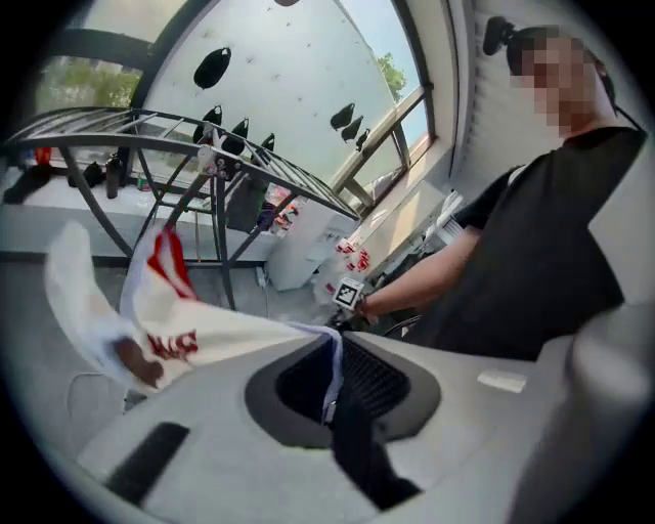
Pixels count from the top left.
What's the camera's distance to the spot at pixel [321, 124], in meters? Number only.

0.980

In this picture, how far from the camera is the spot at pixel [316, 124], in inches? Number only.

37.9

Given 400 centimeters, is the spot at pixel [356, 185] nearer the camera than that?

Yes

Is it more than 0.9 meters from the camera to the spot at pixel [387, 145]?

Yes

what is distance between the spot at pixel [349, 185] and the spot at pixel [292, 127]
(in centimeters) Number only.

92.1

